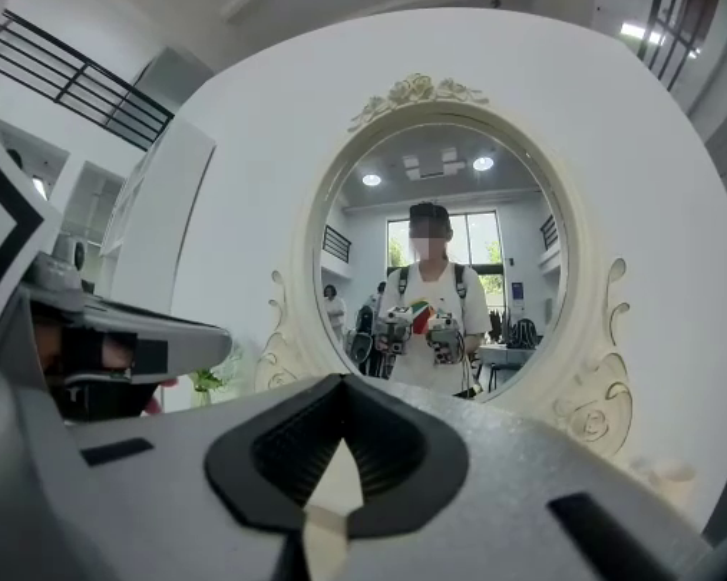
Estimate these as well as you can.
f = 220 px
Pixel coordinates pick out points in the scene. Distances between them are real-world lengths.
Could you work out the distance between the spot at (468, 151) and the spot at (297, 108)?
It comes to 22 in.
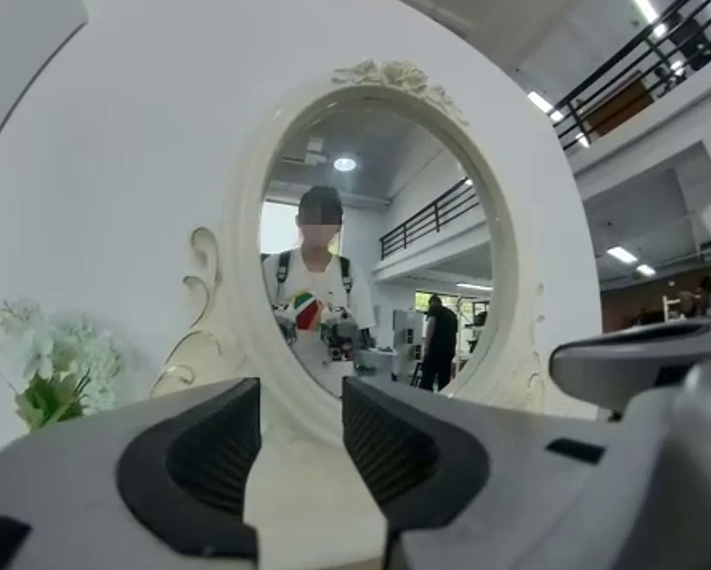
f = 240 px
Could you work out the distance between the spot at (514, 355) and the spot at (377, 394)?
It comes to 16 in.
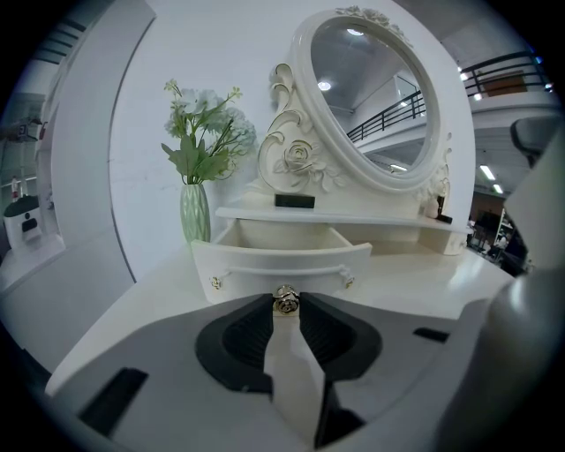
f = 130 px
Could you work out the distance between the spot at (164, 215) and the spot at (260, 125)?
It comes to 14 in.
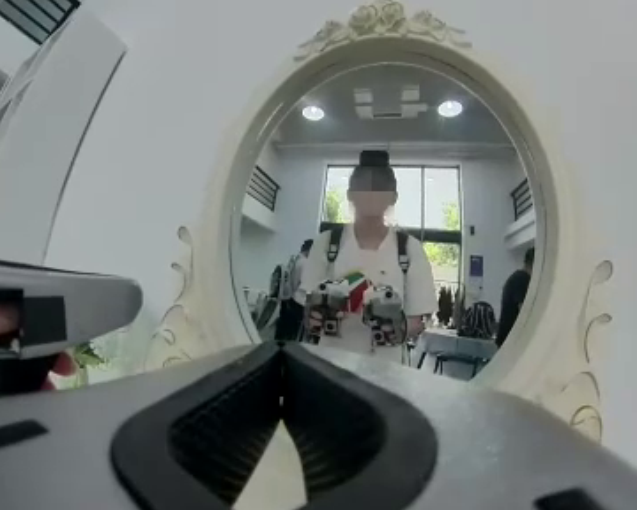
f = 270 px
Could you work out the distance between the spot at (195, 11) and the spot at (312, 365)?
It comes to 40 in.
